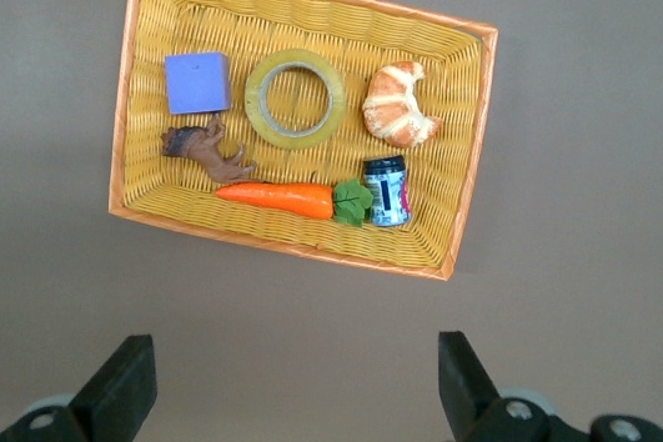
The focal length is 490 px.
The forward offset of the purple cube from the gripper's fingertips along the gripper's axis is 14 inches.
For the fingertips to be even with the carrot, the arm must advance 16 inches.
To center the tape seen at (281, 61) on the tool axis, the gripper moves 2 inches left and 5 inches up.
The TCP reaches the croissant seen at (395, 119) after a tool-frame translation of 3 inches right, 3 inches up and 15 inches forward.
To aim directly at the purple cube, the end effector must shift, in its own camera frame, up.
